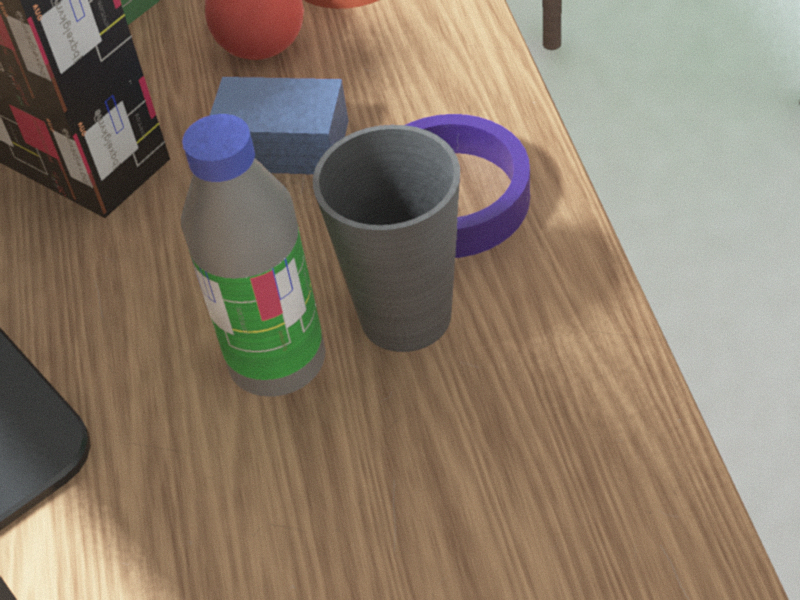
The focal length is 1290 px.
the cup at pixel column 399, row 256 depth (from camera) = 61 cm
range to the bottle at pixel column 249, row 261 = 59 cm
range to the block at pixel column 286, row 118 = 76 cm
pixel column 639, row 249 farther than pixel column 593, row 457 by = 100 cm
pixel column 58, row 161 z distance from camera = 75 cm
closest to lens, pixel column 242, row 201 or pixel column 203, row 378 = Pixel column 242, row 201
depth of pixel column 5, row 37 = 68 cm
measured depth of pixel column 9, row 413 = 67 cm
